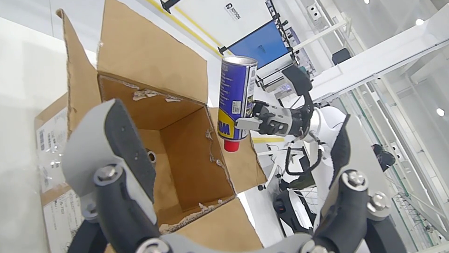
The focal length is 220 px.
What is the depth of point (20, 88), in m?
0.355
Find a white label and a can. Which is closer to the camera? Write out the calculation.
White label: at (51, 136), depth ≈ 32.6 cm
Can: at (238, 71), depth ≈ 38.7 cm
Depths: 32.6 < 38.7
Closer to the camera: white label
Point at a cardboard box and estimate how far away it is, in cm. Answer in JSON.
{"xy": [145, 67], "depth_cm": 38.7}
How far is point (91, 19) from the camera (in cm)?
143.1
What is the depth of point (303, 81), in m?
0.393
